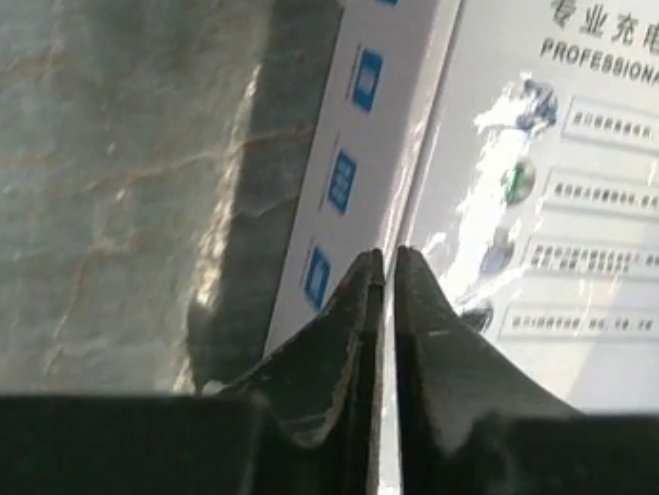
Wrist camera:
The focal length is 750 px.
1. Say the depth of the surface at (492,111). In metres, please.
~0.181 metres
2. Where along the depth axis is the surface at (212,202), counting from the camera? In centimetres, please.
~23.2 centimetres
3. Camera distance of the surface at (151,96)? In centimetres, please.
~21.3 centimetres
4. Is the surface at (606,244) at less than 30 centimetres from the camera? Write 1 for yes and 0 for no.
1
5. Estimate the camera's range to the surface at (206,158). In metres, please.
~0.226 metres
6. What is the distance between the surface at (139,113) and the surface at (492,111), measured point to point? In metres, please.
~0.100 metres
